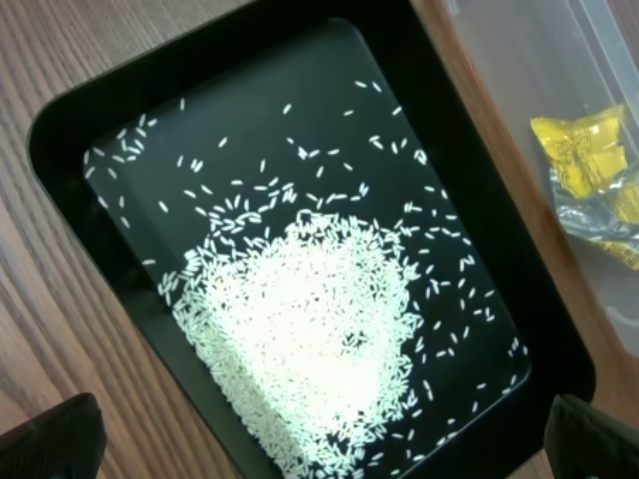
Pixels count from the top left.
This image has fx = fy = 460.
> Please say whether the black tray at <184, 65> lies to the right of the robot's hand.
[1] No
[2] Yes
[1] No
> How far is the black tray at <184, 65> in front of your fingers, counting only the gripper's forward direction?
[1] 161 millimetres
[2] 295 millimetres
[1] 161 millimetres
